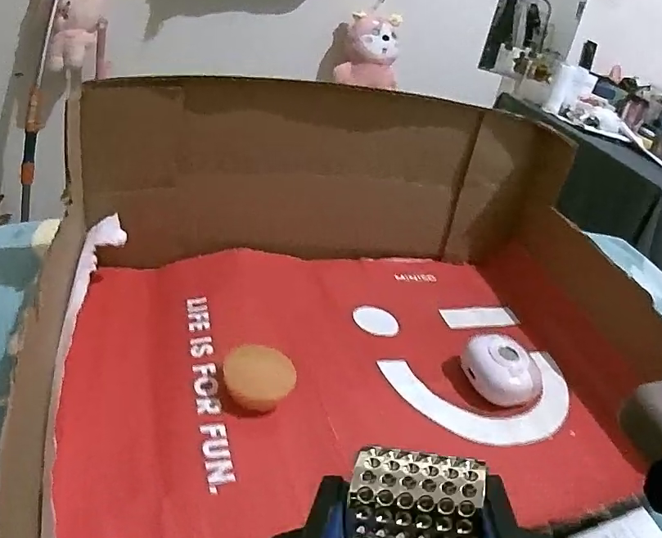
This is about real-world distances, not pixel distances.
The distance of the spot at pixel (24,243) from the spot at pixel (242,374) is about 256 mm.
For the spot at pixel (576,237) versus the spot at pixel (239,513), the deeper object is the spot at pixel (576,237).
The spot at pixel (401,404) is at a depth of 271 mm.
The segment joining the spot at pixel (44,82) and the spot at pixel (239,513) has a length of 1196 mm.
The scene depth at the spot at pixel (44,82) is 1019 mm.
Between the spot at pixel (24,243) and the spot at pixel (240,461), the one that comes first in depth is the spot at pixel (240,461).
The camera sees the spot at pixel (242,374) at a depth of 247 mm.
